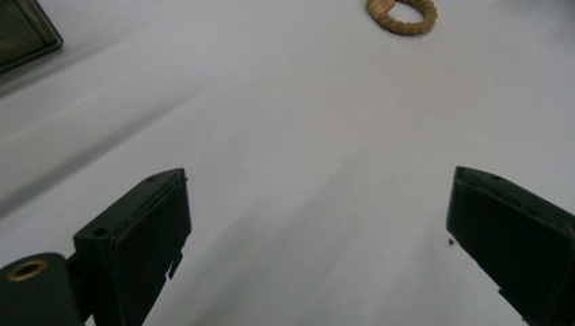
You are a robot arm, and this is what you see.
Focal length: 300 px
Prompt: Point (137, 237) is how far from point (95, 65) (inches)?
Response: Looks like 6.3 in.

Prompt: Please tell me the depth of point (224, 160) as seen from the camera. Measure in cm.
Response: Looks like 15.3 cm.

